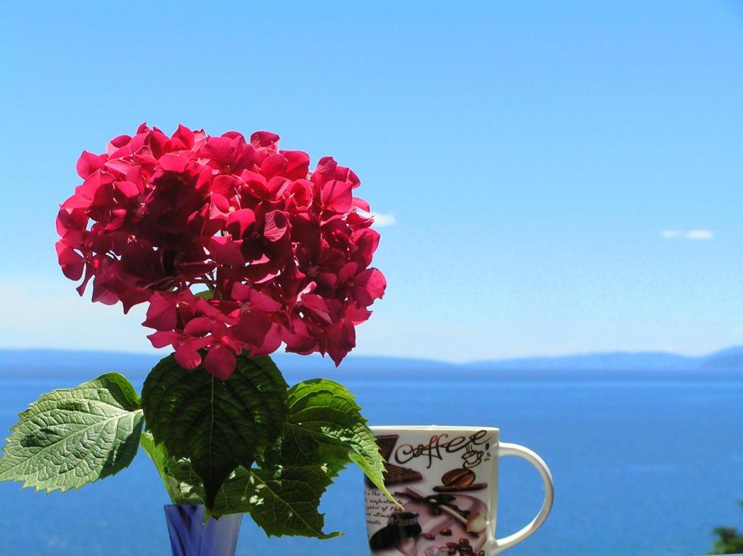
How wide does the pink hydrangea flower cluster measure? In m, please.
0.18
Measured side to side, is the green leaf at (215, 415) larger than 0.1 metres? (Y/N)
N
Please, the length of the white coffee mug? In m, please.
0.12
Can you tell me which is farther away, the pink hydrangea flower cluster or the white coffee mug?
white coffee mug
Along the viewing direction, how far away is the mug handle? In m, please.
0.96
